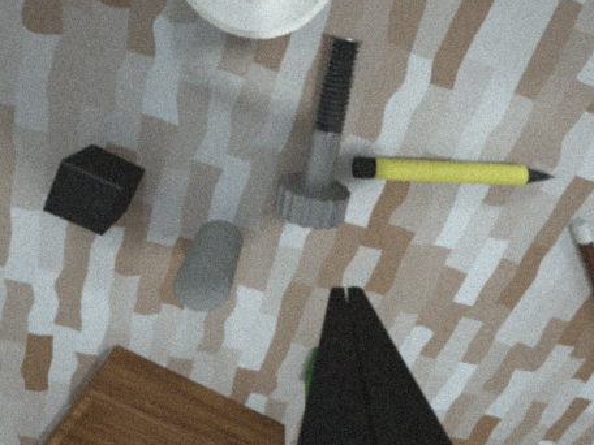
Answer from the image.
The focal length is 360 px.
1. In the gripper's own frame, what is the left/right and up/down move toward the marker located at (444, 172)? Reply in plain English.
For a straight-on approach to the marker located at (444, 172), shift the end effector 6.4cm to the right and 0.6cm up.
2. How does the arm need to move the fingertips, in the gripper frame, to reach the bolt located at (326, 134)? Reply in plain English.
For the jaws to reach the bolt located at (326, 134), they need to travel 0.2cm to the left, 3.1cm up and 7.9cm forward.
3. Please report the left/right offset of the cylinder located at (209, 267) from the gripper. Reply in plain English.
The left/right displacement of the cylinder located at (209, 267) relative to the tool tip is 5.8cm to the left.
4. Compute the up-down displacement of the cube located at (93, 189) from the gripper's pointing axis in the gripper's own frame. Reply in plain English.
In the wrist view, the vertical jog that puts the tool tip in line with the cube located at (93, 189) is 0.6cm up.
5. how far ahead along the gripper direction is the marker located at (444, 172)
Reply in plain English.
To be level with the marker located at (444, 172), the gripper must still advance 9.7cm.
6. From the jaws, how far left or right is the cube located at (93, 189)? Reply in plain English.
To be in line with the cube located at (93, 189), the fingertips should slide 11.3cm to the left.
